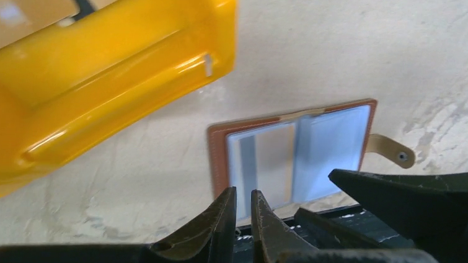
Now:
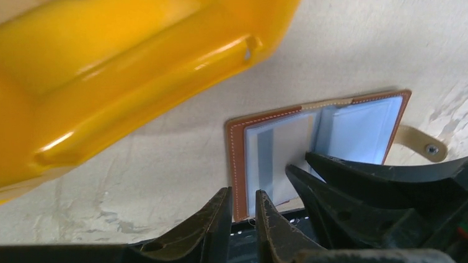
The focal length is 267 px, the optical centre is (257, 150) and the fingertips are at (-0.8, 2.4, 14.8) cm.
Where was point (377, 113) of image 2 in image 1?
[348, 121]
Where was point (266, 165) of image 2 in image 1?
[250, 171]
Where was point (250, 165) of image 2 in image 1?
[234, 170]
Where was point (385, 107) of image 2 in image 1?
[355, 116]
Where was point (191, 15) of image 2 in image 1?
[165, 38]
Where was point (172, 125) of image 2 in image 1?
[153, 135]
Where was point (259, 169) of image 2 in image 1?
[243, 174]
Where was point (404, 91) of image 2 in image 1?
[371, 101]
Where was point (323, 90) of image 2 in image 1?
[295, 102]
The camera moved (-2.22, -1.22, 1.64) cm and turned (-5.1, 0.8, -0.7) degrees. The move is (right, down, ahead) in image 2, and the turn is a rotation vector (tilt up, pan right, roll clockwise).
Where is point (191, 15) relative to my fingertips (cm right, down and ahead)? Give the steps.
Match in image 1: (165, 38)
Lens distortion: small
Corrected for the turn = (165, 38) rotated by (5.1, -0.8, 0.7) degrees = (158, 7)
Disparity in x = 158 - 191 = -33 px
Pixels from centre = 158 - 257 = -99 px
Depth = (focal length × move right - pixels from centre × move ahead) / disparity = (267 × (-2.22) - (-99) × 1.64) / (-33) = (-592.74 - (-162.36)) / (-33) = -430.38 / (-33) = 13.0 cm
Right of the camera = (x - centre x) × depth / focal length = (191 - 257) × 13.0 / 267 = -3.2 cm
Down from the camera = (y - centre y) × depth / focal length = (15 - 150) × 13.0 / 267 = -6.6 cm
From the fingertips = (right, down, depth) - fingertips = (-3.2, -6.6, 13.0) - (-0.8, 2.4, 14.8) = (-2.4, -9.0, -1.8) cm
Between the fingers? no
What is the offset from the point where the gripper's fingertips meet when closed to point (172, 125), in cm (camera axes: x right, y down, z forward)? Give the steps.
Match in image 1: (153, 135)
Lens distortion: small
Corrected for the turn = (153, 135) rotated by (5.1, -0.8, 0.7) degrees = (148, 110)
Disparity in x = 148 - 172 = -24 px
Pixels from centre = 148 - 257 = -109 px
Depth = (focal length × move right - pixels from centre × move ahead) / disparity = (267 × (-2.22) - (-109) × 1.64) / (-24) = (-592.74 - (-178.76)) / (-24) = -413.98 / (-24) = 17.2 cm
Right of the camera = (x - centre x) × depth / focal length = (172 - 257) × 17.2 / 267 = -5.5 cm
Down from the camera = (y - centre y) × depth / focal length = (125 - 150) × 17.2 / 267 = -1.6 cm
From the fingertips = (right, down, depth) - fingertips = (-5.5, -1.6, 17.2) - (-0.8, 2.4, 14.8) = (-4.7, -4.0, 2.4) cm
Between the fingers? no
